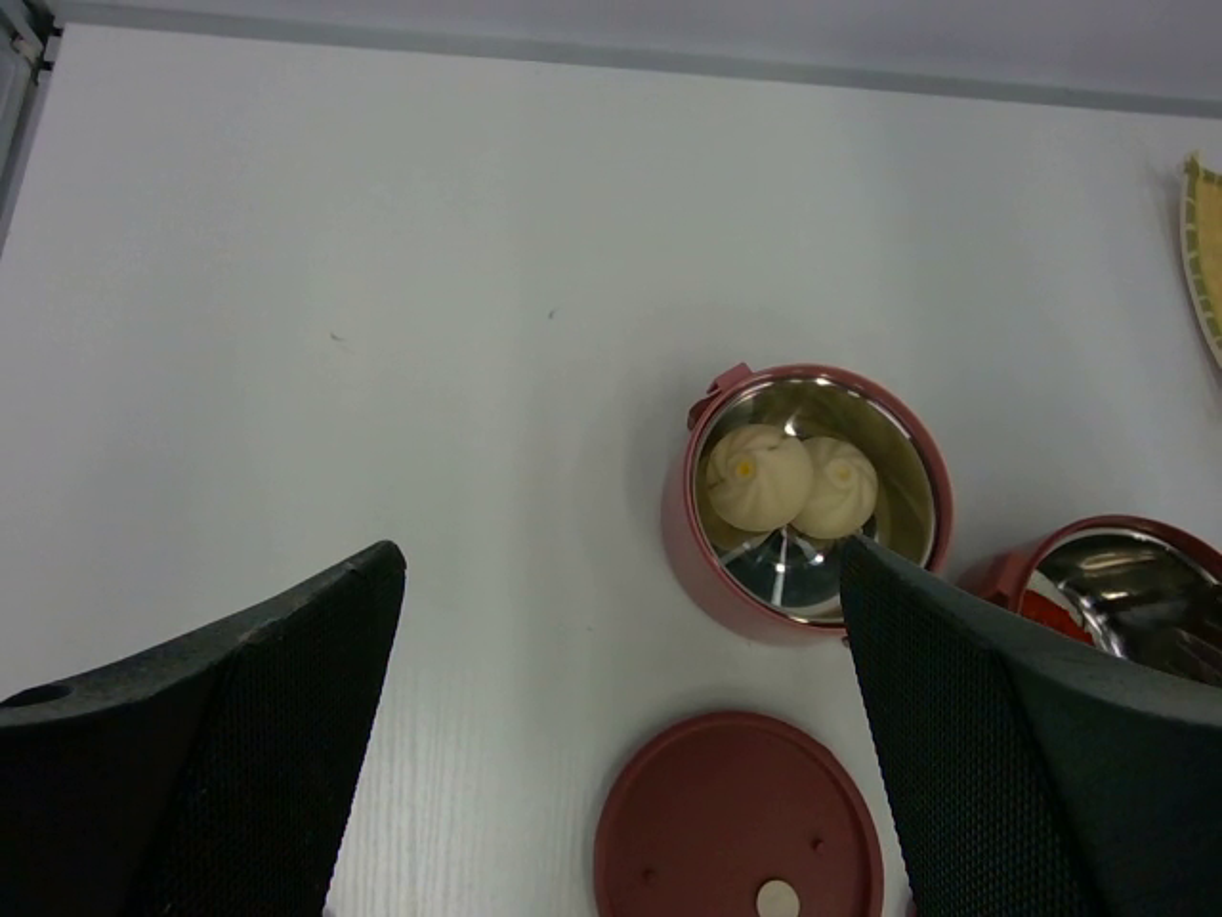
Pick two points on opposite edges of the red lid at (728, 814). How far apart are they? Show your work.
True size ≈ 13.8 cm
Opposite edges: (602, 814), (867, 814)
Apparent size = 867 − 602 = 265 px
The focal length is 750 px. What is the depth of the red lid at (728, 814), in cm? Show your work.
Distance = focal length × true size / apparent size = 750 × 13.8 / 265 = 39.1 cm
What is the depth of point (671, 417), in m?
0.456
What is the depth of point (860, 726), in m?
0.409
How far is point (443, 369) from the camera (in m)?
0.449
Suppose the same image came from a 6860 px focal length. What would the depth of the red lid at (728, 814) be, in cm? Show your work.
Distance = focal length × true size / apparent size = 6860 × 13.8 / 265 = 357.2 cm
